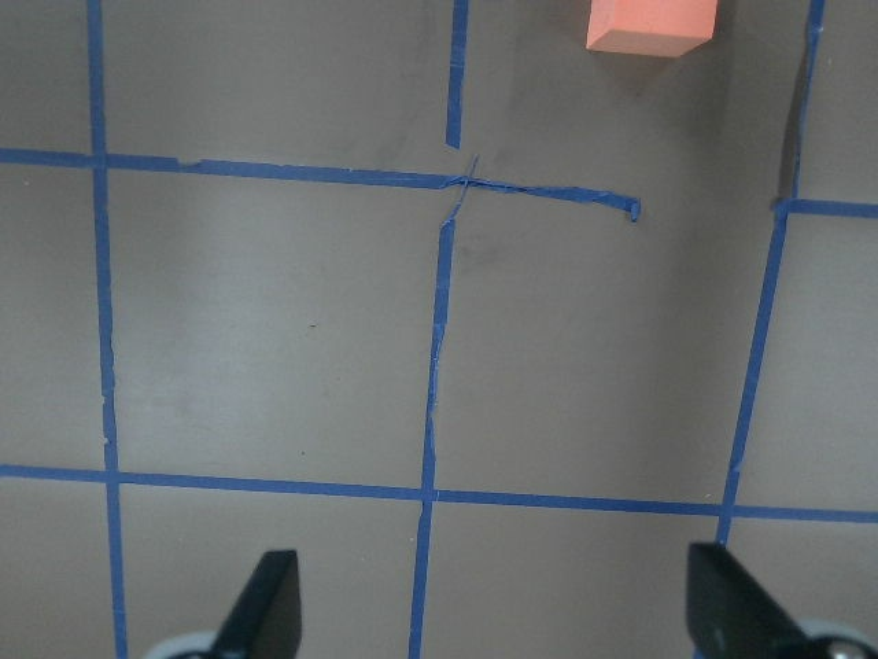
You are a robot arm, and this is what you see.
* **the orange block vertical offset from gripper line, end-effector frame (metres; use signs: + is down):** -0.212
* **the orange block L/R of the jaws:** right
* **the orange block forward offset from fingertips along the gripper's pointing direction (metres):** 0.237
